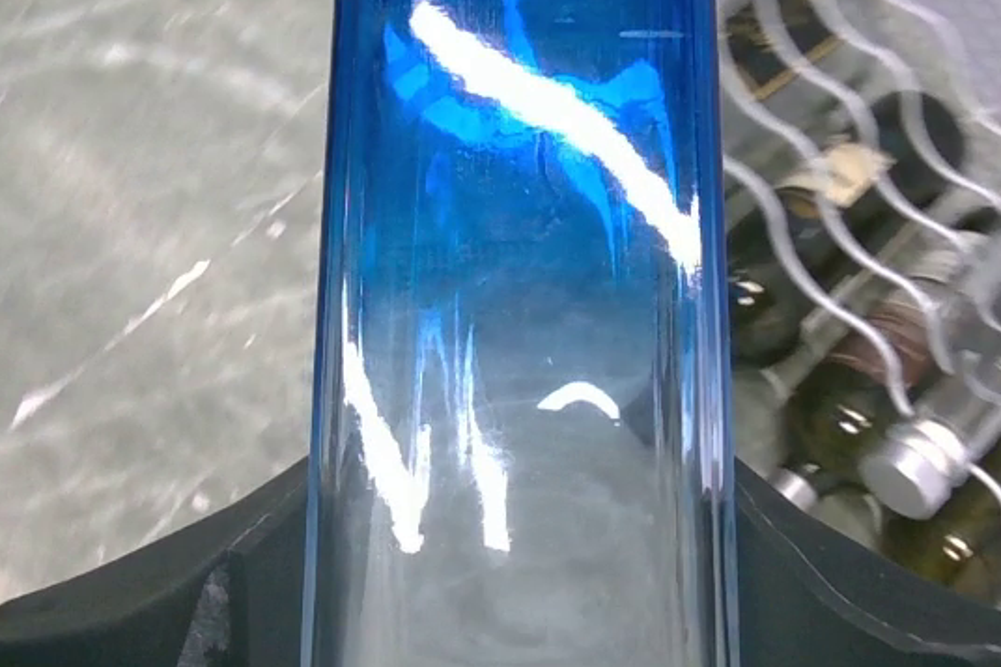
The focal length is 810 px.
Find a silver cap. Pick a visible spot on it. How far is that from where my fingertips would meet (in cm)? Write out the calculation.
Where the fingertips would meet: pixel (528, 455), depth ≈ 14.9 cm
Silver cap: pixel (916, 468), depth ≈ 33.2 cm
Ahead = object depth - fingertip depth = 33.2 - 14.9 = 18.3 cm
Right of the fingertips ≈ 15.2 cm
Down from the fingertips ≈ 2.8 cm
Straight-line distance = √(ahead² + right² + down²) = √(18.3² + 15.2² + 2.8²) = 24.0 cm
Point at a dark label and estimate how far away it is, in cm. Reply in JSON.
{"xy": [768, 75], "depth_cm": 42.8}
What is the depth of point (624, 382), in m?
0.117
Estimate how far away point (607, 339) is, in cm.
11.7
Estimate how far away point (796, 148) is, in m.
0.446
